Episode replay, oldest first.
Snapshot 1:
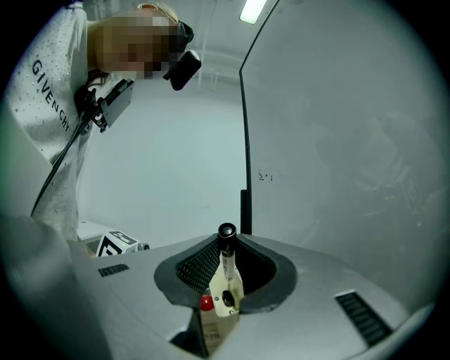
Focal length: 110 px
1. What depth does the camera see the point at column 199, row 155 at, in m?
0.733
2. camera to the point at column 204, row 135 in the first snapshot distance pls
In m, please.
0.749
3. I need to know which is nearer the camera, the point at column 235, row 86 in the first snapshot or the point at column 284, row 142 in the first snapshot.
point at column 284, row 142 in the first snapshot
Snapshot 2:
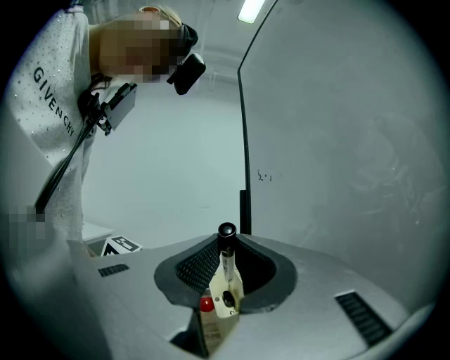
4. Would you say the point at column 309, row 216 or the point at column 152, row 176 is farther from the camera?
point at column 152, row 176
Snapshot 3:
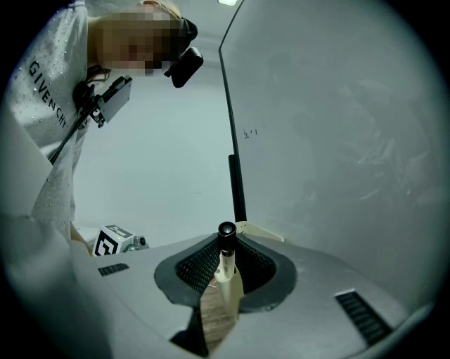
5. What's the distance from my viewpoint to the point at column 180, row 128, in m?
0.699
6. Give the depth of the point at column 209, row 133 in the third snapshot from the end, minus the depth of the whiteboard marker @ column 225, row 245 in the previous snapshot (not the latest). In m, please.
0.661
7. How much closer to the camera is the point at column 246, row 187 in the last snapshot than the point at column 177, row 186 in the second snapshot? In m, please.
0.433
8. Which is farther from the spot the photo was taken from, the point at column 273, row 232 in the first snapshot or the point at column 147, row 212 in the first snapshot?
point at column 147, row 212 in the first snapshot
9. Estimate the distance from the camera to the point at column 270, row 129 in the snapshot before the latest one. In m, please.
0.198
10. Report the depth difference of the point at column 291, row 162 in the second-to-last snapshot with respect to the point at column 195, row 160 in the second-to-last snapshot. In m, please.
-0.570
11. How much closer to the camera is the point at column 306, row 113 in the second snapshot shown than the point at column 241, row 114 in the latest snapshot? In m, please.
0.115
